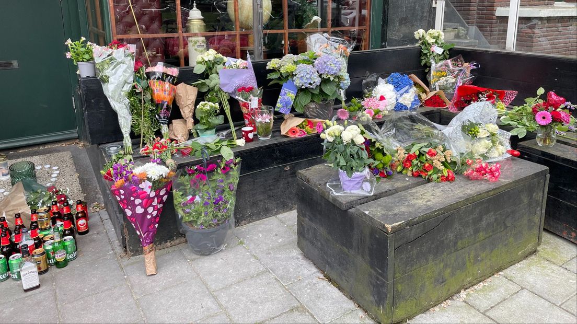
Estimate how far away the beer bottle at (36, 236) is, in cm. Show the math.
Opposite edges: (32, 222), (40, 247)
Physical span ≈ 19.0 cm
Span in the image = √((40 - 32)² + (247 - 222)²) = 26 px
Focal length ≈ 460 px
Distance from the camera = focal length · physical span / span in the image = 460 · 19.0 / 26 = 336.2 cm
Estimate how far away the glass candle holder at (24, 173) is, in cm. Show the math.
Opposite edges: (9, 174), (35, 170)
Physical span ≈ 25.4 cm
Span in the image = √((35 - 9)² + (174 - 170)²) = 26 px
Distance from the camera = focal length · physical span / span in the image = 460 · 25.4 / 26 = 449.4 cm
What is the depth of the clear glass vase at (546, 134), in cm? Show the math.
Opposite edges: (546, 125), (546, 147)
Physical span ≈ 17.1 cm
Span in the image = 147 - 125 = 22 px
Distance from the camera = focal length · physical span / span in the image = 460 · 17.1 / 22 = 357.5 cm
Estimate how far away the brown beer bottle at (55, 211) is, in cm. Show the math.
Opposite edges: (54, 200), (57, 222)
Physical span ≈ 17.3 cm
Span in the image = √((57 - 54)² + (222 - 200)²) = 22 px
Distance from the camera = focal length · physical span / span in the image = 460 · 17.3 / 22 = 361.7 cm
